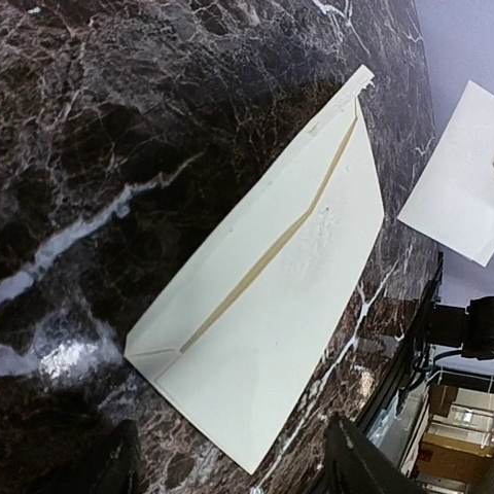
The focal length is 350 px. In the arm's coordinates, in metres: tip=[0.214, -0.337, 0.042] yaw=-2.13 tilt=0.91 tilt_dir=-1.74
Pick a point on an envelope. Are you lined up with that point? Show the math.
Envelope: at (459, 205)
Where the gripper would land, going straight down: (165, 401)
Offset right in the picture ≈ 0.242 m
Offset up in the picture ≈ 0.068 m
Picture right, in the arm's axes = (cos(yaw), sin(yaw)) = (cos(-2.13), sin(-2.13)) = (-0.531, -0.848)
Picture up, in the arm's axes = (-sin(yaw), cos(yaw)) = (0.848, -0.531)
Move = offset right × picture right + offset up × picture up = 0.242 × (-0.531, -0.848) + 0.068 × (0.848, -0.531) = (-0.071, -0.241) m
Target = tip + move = (0.214, -0.337) + (-0.071, -0.241) = (0.143, -0.578) m
Length of the move = √((-0.071)² + (-0.241)²) = 0.251 m
Lined up (within 0.02 m)? 0.251 ≥ 0.02, so no
